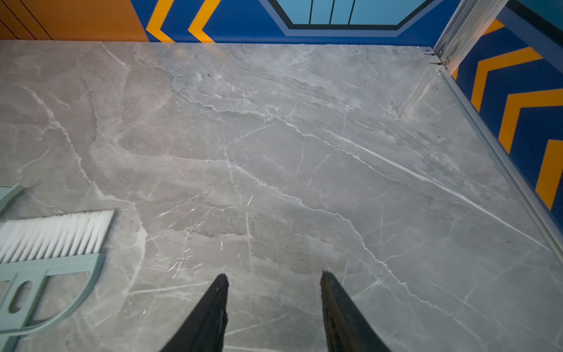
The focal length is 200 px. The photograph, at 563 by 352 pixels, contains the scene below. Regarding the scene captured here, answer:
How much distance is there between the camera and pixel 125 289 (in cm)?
16.3

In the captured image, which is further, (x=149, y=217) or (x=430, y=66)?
(x=430, y=66)

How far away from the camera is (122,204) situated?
201mm

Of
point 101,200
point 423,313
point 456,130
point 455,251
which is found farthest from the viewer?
point 456,130

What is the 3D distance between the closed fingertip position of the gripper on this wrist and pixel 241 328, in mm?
86

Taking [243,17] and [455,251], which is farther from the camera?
[243,17]

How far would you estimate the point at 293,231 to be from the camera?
18.6 centimetres

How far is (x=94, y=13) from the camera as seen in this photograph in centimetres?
36.9

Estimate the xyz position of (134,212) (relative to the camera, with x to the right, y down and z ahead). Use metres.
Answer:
(-0.140, 0.039, 0.197)

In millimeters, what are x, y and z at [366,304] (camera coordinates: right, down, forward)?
(73, 99, 157)

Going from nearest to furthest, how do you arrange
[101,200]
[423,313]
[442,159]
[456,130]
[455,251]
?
[423,313]
[455,251]
[101,200]
[442,159]
[456,130]

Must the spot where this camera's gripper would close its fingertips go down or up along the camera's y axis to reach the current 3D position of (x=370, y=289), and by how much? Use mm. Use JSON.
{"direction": "down", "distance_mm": 41}

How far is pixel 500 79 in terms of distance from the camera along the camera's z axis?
11.96 inches

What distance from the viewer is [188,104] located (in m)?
0.28

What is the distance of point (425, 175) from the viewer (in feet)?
0.71

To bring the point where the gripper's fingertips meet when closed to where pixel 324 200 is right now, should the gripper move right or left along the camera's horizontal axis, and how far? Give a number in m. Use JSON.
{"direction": "right", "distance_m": 0.052}

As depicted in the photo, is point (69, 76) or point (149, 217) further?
point (69, 76)

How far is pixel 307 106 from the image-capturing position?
10.84 inches

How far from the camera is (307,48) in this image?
353mm

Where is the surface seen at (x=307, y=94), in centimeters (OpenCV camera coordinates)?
(4.7, -10.4, 28.8)

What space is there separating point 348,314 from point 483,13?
1.602 feet

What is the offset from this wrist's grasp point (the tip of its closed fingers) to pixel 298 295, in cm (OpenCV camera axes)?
(2.1, 4.4, 6.6)

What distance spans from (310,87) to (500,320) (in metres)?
0.29

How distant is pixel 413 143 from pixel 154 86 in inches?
14.47

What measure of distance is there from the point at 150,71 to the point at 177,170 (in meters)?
0.20

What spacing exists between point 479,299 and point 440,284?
0.092 feet

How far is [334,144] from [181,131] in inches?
7.56
